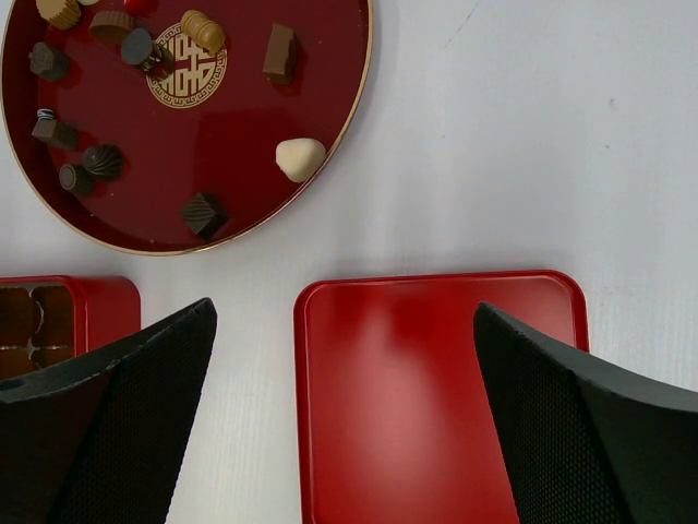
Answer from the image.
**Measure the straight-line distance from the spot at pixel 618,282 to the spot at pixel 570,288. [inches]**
1.2 in or so.

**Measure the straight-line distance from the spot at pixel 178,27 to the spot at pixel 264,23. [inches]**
2.9 in or so.

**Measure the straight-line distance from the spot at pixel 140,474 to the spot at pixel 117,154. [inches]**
11.8 in or so.

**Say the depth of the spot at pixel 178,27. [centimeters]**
Looks like 33.0 cm.

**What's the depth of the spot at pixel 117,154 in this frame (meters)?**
That's 0.332 m.

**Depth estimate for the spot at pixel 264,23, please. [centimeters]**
About 31.5 cm from the camera.

